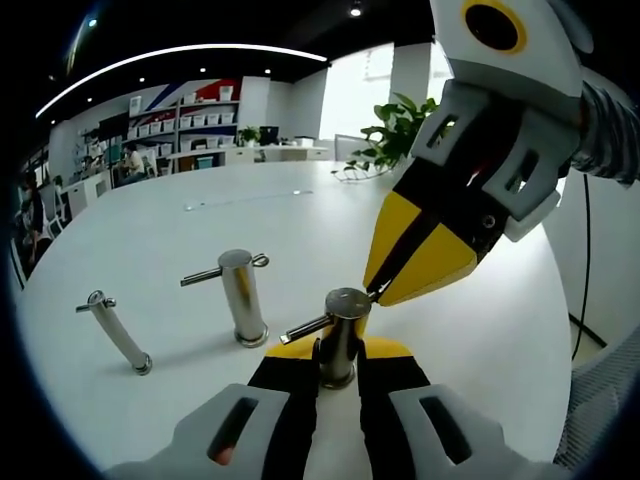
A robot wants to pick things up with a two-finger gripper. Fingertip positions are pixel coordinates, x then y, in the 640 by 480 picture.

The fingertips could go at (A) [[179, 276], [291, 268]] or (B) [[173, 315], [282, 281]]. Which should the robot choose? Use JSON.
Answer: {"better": "B", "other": "misses"}

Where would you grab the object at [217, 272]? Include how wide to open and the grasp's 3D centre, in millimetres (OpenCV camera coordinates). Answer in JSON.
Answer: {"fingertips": [[212, 334], [257, 276]], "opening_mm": 55, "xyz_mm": [-57, 34, 113]}

